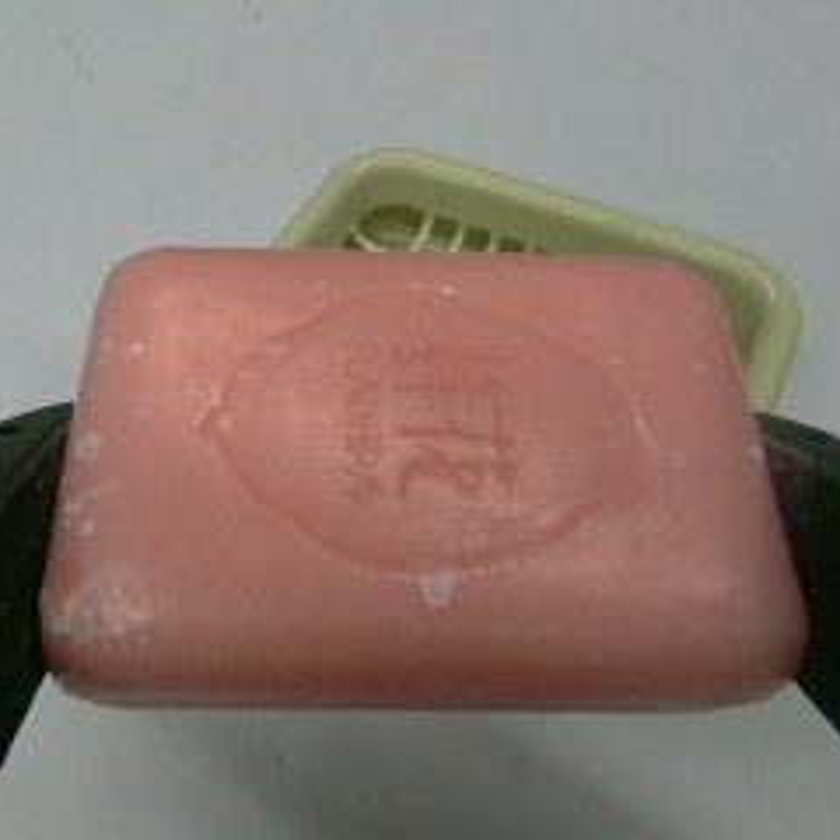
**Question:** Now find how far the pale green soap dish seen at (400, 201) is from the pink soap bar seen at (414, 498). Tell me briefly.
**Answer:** Around 0.157 meters, point to point.

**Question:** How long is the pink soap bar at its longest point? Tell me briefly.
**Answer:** Best guess, 0.072 meters.

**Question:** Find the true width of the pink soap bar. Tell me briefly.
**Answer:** Roughly 0.048 meters.

